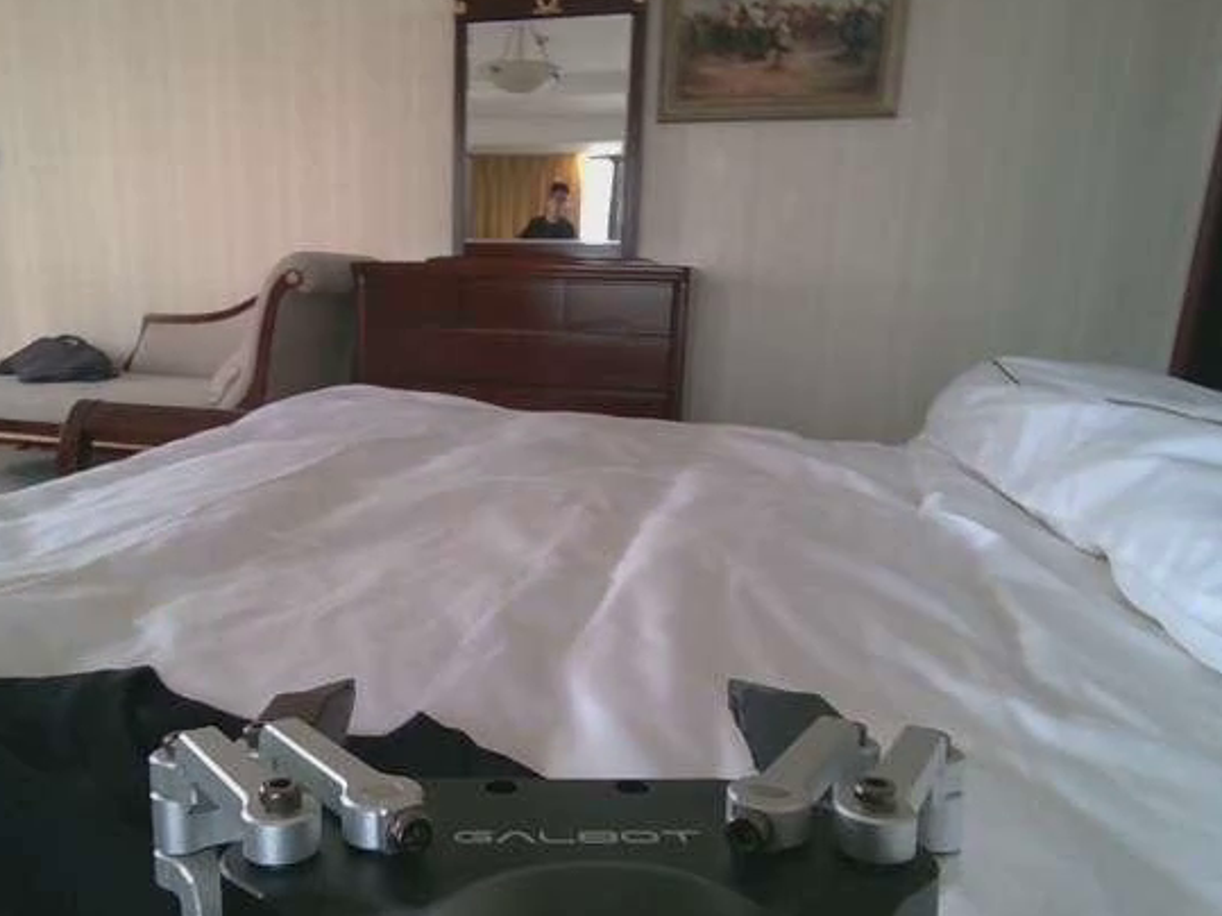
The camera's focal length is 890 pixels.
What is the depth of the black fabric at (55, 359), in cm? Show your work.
Actual span ≈ 43.2 cm
Edge pixels: (5, 359), (109, 359)
Apparent span = 109 - 5 = 104 px
Depth = focal length · actual span / apparent span = 890 · 43.2 / 104 = 369.7 cm
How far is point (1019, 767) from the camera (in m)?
0.45
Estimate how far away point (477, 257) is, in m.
3.22
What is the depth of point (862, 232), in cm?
306.4
